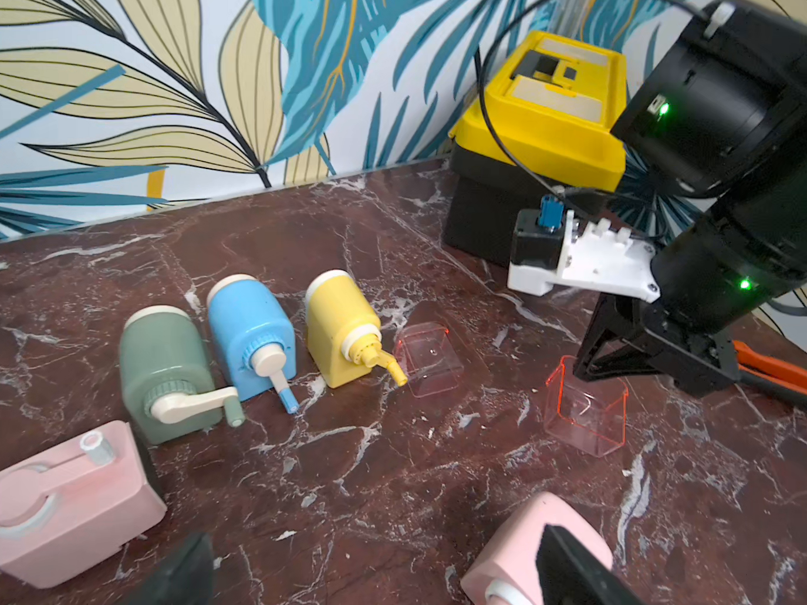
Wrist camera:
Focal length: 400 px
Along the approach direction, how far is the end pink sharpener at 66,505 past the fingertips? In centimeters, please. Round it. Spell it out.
Nine centimetres
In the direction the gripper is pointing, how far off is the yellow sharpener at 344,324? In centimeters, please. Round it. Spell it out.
Twenty-two centimetres
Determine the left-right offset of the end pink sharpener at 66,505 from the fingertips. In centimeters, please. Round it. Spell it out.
Eighteen centimetres to the left
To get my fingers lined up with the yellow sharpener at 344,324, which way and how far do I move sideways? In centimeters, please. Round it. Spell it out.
Three centimetres to the left
